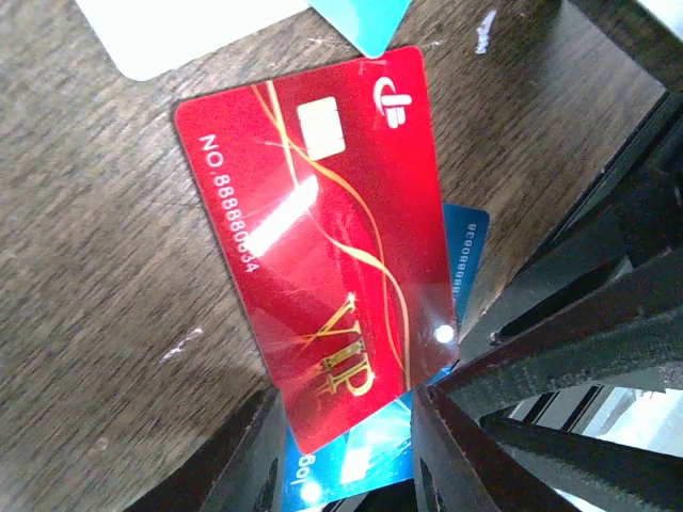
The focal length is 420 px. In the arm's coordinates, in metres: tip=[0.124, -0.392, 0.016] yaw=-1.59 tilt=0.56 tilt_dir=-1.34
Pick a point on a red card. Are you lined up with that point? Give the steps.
Red card: pixel (320, 267)
Spot straight below the gripper: (329, 391)
Gap right in the picture: about -0.002 m
Gap up in the picture: about 0.032 m
Picture right, in the arm's axes = (cos(yaw), sin(yaw)) = (cos(-1.59), sin(-1.59)) = (-0.019, -1.000)
Picture up, in the arm's axes = (-sin(yaw), cos(yaw)) = (1.000, -0.019)
Move = gap right * picture right + gap up * picture up = -0.002 * (-0.019, -1.000) + 0.032 * (1.000, -0.019) = (0.032, 0.001) m
Goal = tip + move = (0.124, -0.392) + (0.032, 0.001) = (0.156, -0.391) m
Distance to move = sqrt(0.032^2 + 0.001^2) = 0.032 m
Lined up (within 0.02 m)? 0.032 >= 0.02, so no
